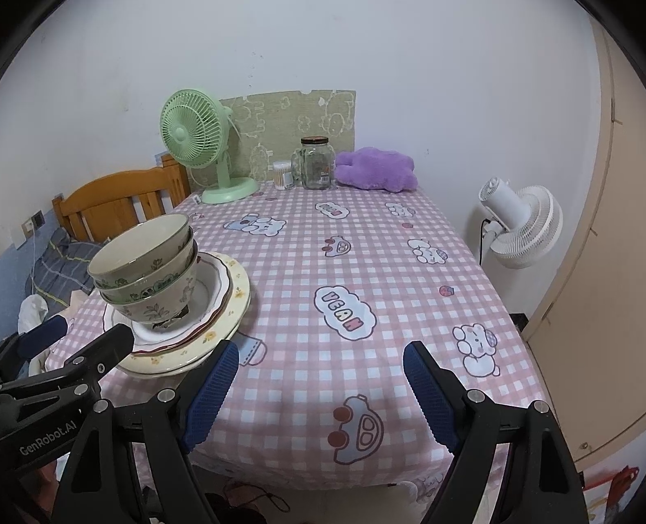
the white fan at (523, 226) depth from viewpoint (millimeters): 545
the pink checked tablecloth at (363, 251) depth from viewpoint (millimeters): 410
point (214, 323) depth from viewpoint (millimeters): 230
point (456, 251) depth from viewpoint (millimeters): 411
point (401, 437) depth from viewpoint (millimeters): 172
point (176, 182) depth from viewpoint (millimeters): 717
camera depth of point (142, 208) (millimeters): 793
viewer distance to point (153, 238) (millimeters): 246
